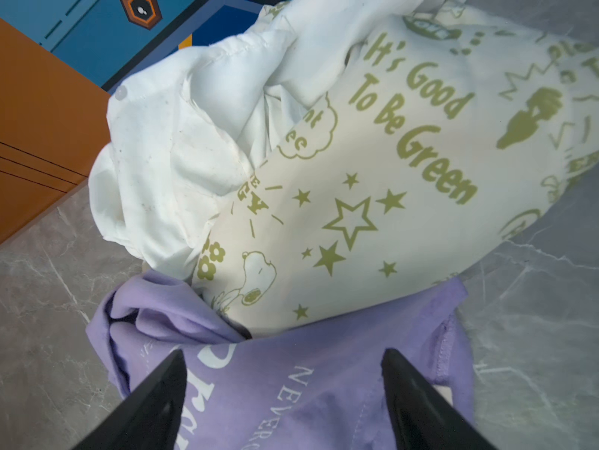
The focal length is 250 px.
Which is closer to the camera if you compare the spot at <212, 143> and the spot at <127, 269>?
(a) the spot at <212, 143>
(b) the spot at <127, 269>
a
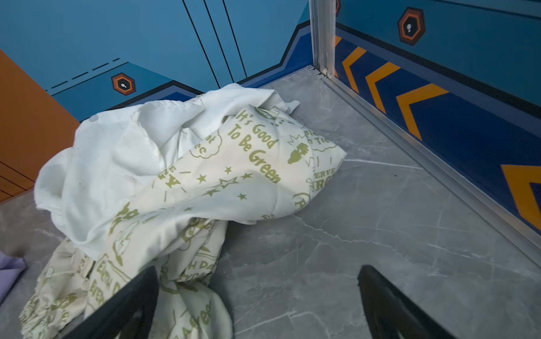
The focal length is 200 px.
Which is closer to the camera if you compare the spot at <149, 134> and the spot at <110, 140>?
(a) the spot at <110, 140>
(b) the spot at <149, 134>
b
